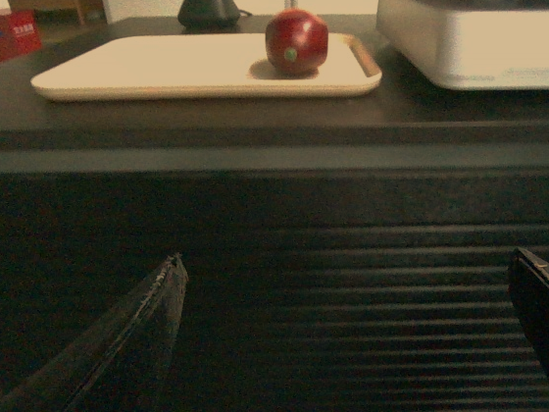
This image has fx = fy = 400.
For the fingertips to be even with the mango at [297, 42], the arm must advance 0.29 metres.
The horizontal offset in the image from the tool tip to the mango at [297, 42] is 0.02 metres to the left.
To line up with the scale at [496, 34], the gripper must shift right.
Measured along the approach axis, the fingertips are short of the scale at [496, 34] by 0.22 metres.
